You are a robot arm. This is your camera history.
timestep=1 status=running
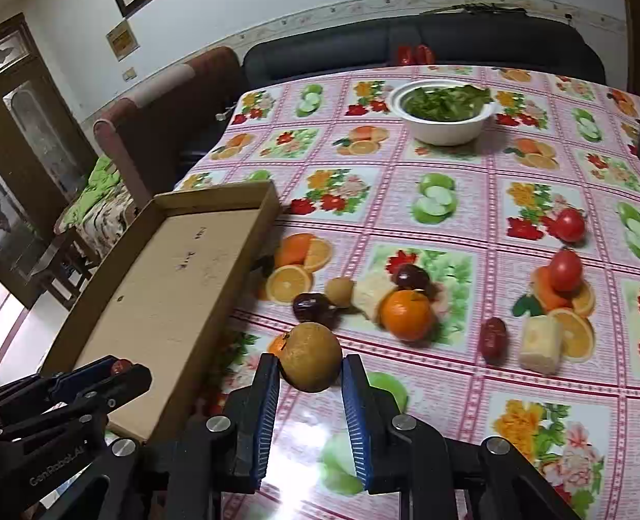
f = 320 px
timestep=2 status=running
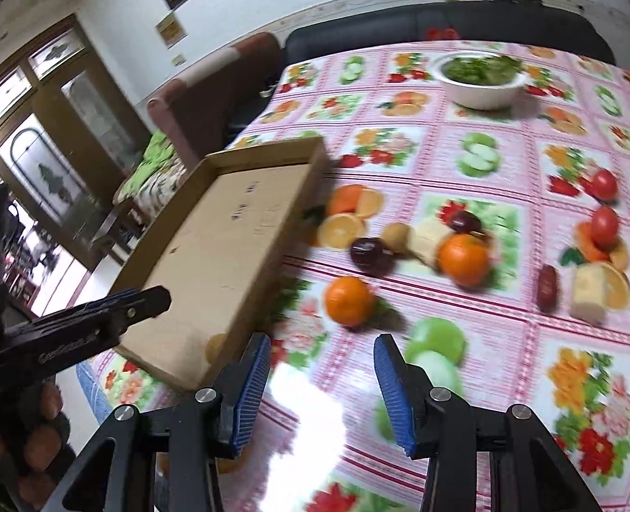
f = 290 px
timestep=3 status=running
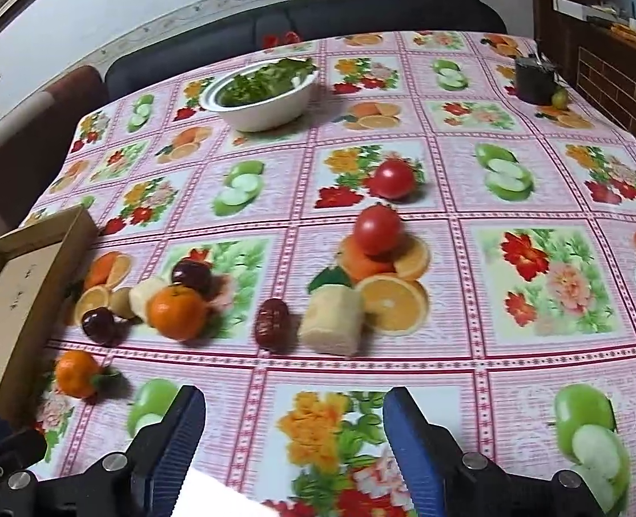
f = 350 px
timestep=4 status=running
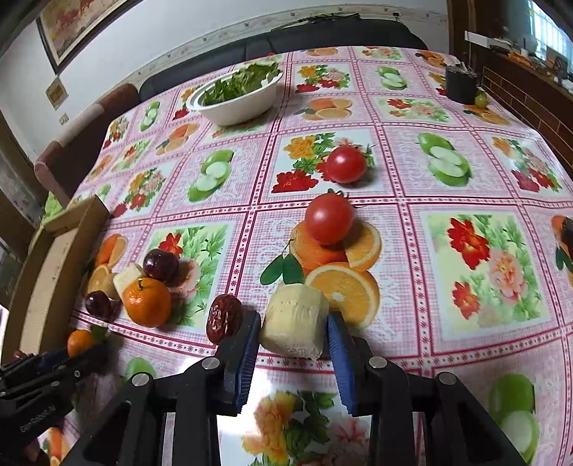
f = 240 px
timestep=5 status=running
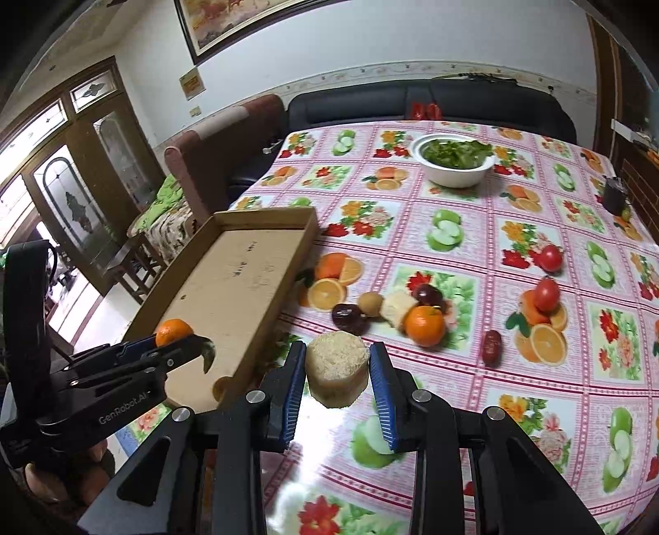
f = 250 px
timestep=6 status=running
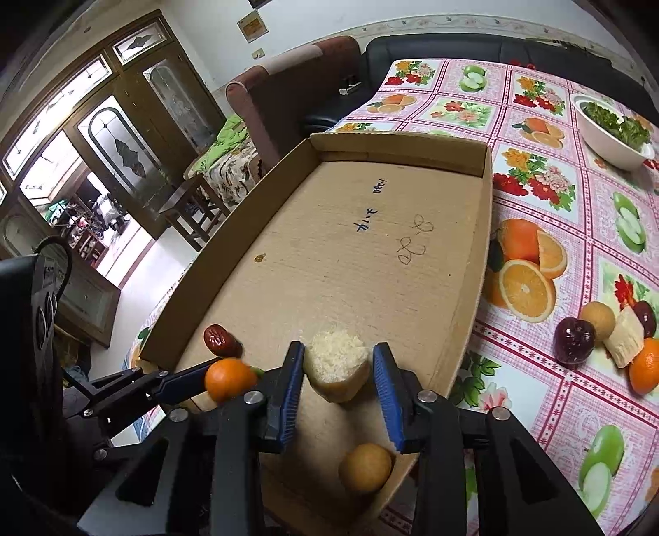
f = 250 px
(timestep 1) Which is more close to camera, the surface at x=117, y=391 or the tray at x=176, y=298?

surface at x=117, y=391

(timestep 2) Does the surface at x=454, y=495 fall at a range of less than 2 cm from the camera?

no

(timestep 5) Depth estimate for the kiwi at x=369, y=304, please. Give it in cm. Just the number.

23.7

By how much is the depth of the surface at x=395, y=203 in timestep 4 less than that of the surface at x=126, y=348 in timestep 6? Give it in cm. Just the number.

135.7

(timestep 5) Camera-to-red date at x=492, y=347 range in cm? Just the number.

17.9

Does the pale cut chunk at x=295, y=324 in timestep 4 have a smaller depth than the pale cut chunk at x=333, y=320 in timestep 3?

yes

